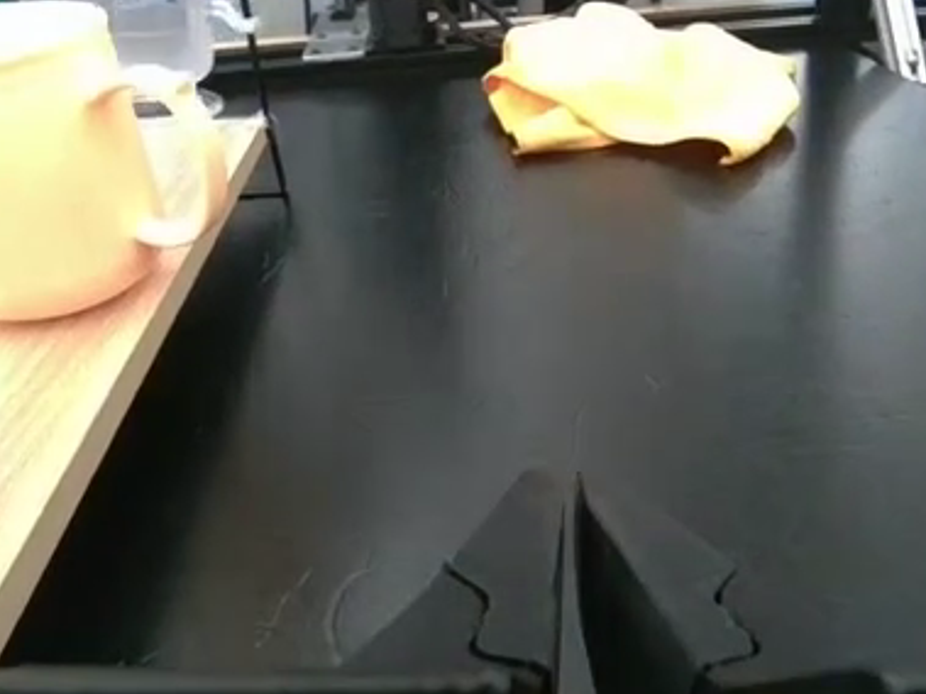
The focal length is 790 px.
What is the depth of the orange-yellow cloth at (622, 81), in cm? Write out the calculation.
Real size ≈ 19.7 cm
Edges: (487, 75), (800, 90)
Size in pixels = √((800 − 487)² + (90 − 75)²) = 313 px
Depth = focal length × real size / size in pixels = 790 × 19.7 / 313 = 49.7 cm
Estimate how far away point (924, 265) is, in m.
0.350
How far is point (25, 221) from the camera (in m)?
0.244
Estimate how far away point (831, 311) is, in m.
0.323
